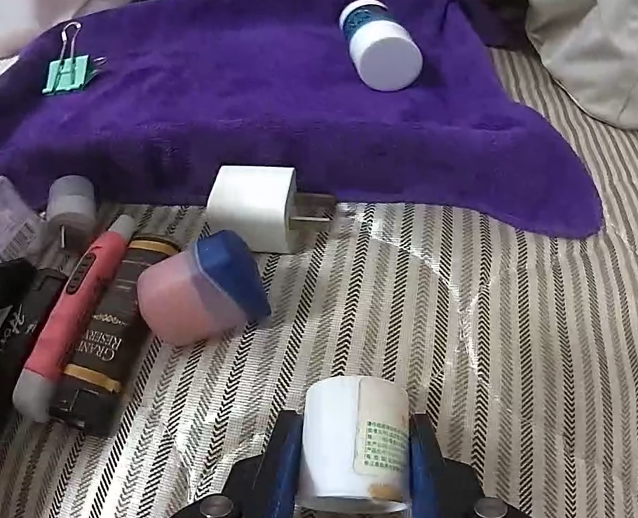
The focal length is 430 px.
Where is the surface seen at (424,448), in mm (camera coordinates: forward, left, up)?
(92, -25, -44)

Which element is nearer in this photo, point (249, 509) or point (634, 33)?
point (249, 509)

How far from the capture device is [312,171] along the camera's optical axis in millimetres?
164

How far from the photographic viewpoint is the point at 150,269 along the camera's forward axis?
123 mm

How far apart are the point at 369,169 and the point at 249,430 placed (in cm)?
10.3

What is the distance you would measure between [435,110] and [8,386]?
0.765 feet

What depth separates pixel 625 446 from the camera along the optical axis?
109 millimetres

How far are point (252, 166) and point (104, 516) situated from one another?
131 mm

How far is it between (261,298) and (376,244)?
0.173 ft

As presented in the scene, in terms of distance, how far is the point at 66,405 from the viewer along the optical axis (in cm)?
11.6

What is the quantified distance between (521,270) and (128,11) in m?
0.348

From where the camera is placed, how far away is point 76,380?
12.2 cm

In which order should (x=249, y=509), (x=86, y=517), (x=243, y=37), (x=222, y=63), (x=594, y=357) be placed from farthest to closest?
(x=243, y=37)
(x=222, y=63)
(x=594, y=357)
(x=86, y=517)
(x=249, y=509)

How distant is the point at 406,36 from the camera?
0.687 ft

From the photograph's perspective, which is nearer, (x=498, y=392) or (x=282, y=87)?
(x=498, y=392)

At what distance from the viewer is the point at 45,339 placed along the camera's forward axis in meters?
0.128

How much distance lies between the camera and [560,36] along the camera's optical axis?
229 mm

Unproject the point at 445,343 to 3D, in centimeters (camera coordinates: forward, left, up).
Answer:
(13.8, -4.2, -2.8)

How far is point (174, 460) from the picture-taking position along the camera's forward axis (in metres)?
0.115

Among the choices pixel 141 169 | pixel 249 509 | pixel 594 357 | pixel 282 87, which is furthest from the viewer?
pixel 282 87

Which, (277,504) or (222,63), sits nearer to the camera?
(277,504)

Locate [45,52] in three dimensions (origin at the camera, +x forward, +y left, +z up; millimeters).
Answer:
(272, 223, 175)

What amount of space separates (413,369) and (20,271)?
155mm
